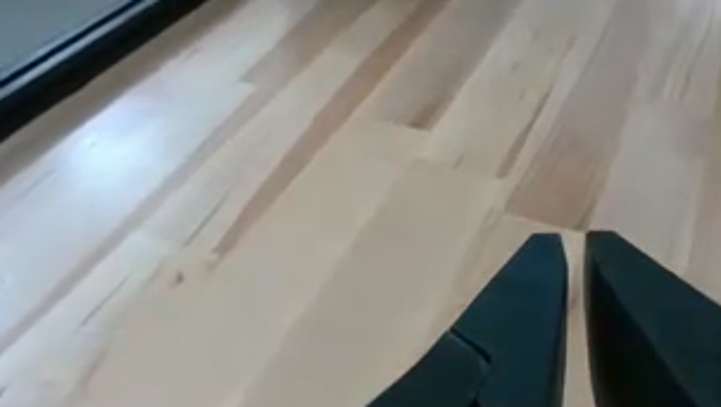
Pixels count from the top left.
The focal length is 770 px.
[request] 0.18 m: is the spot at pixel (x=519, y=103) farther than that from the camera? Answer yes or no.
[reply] Yes
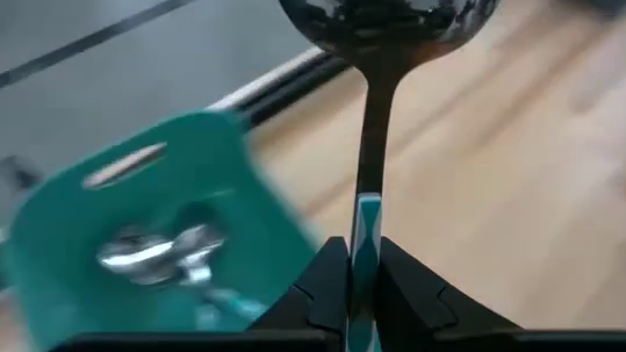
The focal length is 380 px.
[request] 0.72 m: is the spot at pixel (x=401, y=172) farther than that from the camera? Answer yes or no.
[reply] No
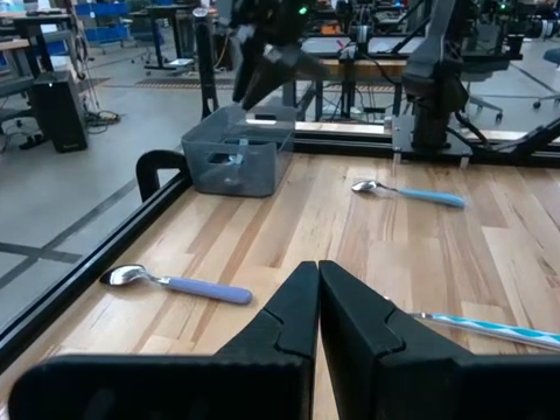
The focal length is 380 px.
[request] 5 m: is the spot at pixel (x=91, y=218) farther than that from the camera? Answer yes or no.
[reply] No
